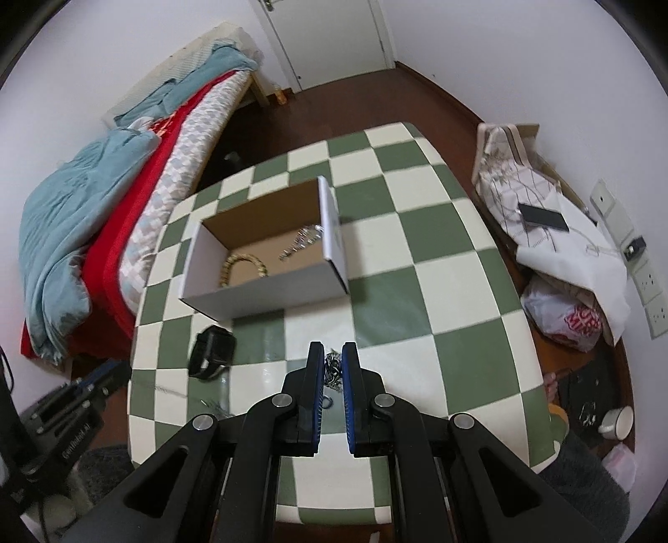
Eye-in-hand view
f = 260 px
Operator: Between the point at 448,329 and the point at 530,249, which is further from where the shot was taken?
1) the point at 448,329
2) the point at 530,249
Robot: 2
Operator: Check the photo: how much farther is the point at 438,96 than the point at 347,307?
1) 43.2 centimetres
2) 94.4 centimetres
Robot: 2
Operator: Judging from the image, how far is the point at 188,165 from the point at 438,96?
1) 262.0 centimetres
2) 457.6 centimetres
3) 150.0 centimetres
Robot: 3
Operator: Which is closest to the camera between the point at 188,165 and the point at 431,242?
1) the point at 188,165
2) the point at 431,242
Robot: 2
Operator: Need depth of the point at 178,429 from the camera.
1) 17.9 centimetres
2) 12.7 centimetres
3) 25.2 centimetres
Robot: 3
